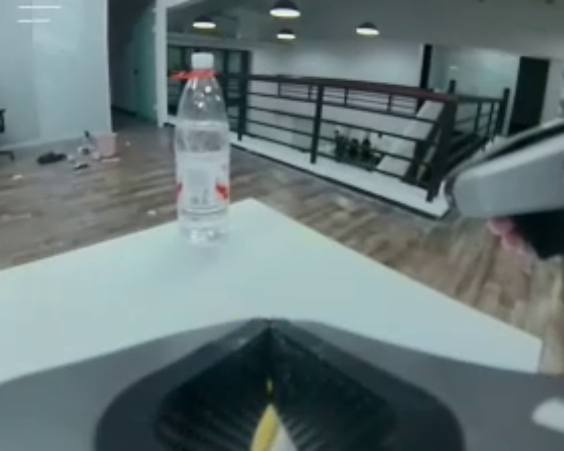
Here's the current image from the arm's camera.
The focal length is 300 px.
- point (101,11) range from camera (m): 3.4
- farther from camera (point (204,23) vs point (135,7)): point (204,23)
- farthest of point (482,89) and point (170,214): point (482,89)
